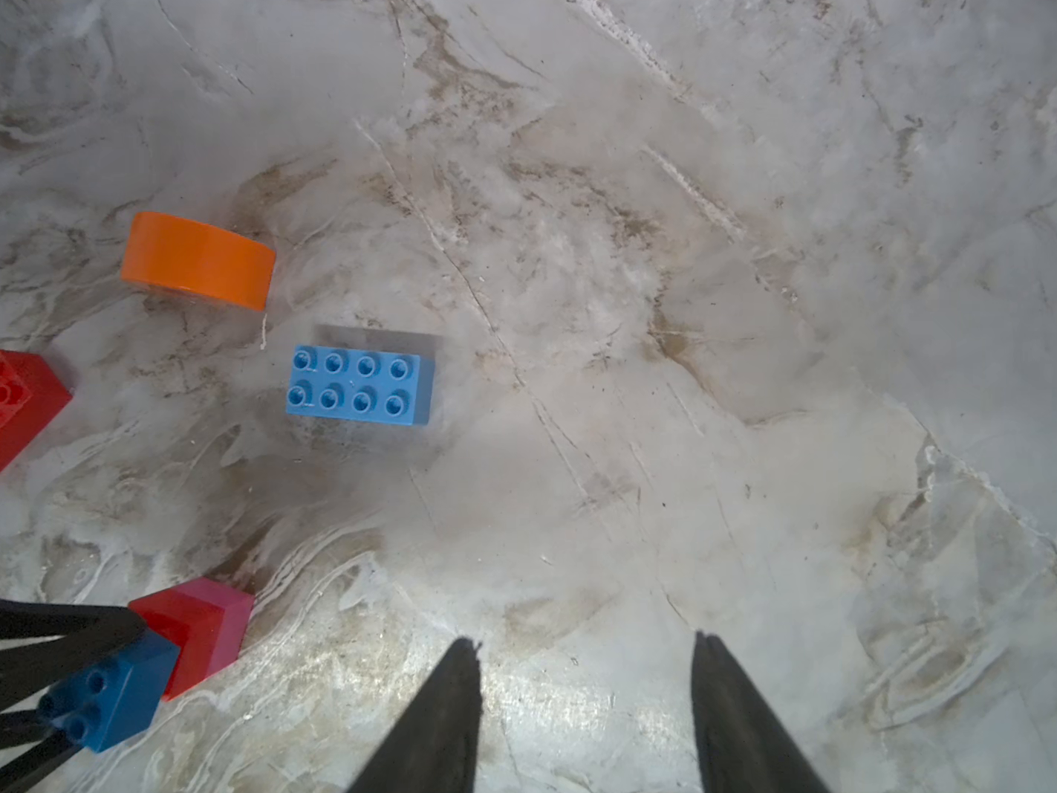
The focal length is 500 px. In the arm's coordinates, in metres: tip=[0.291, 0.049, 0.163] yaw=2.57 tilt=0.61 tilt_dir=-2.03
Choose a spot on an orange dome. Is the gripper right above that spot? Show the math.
Orange dome: pixel (196, 262)
Where the gripper would land: (616, 536)
Offset right in the image ≈ -0.199 m
Offset up in the image ≈ 0.119 m
Image right, in the arm's axes = (cos(yaw), sin(yaw)) = (cos(2.57), sin(2.57)) = (-0.841, 0.541)
Image up, in the arm's axes = (-sin(yaw), cos(yaw)) = (-0.541, -0.841)
Move = offset right * image right + offset up * image up = -0.199 * (-0.841, 0.541) + 0.119 * (-0.541, -0.841) = (0.103, -0.208) m
New position = tip + move = (0.291, 0.049) + (0.103, -0.208) = (0.394, -0.159) m
Distance to move = sqrt(0.103^2 + (-0.208)^2) = 0.232 m
Lined up (within 0.02 m)? 0.232 >= 0.02, so no
